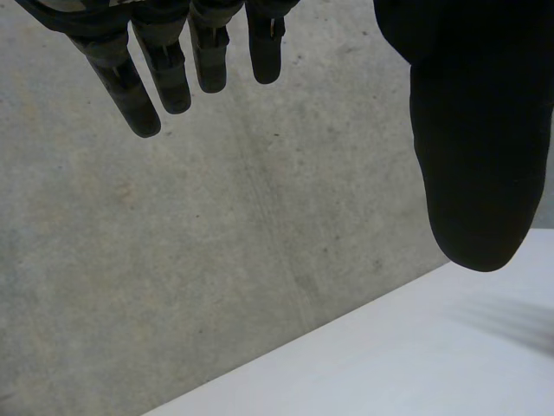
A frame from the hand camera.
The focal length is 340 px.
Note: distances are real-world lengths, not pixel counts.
As the crow flies, the spot at pixel [273, 89] to the spot at pixel [21, 216] is 534 mm.
From where the picture was taken, the spot at pixel [213, 217] is about 685 mm away.
Straight-line distance, the spot at pixel [373, 277] to the spot at pixel [2, 263]: 730 mm.
The spot at pixel [347, 41] is at a depth of 780 mm.
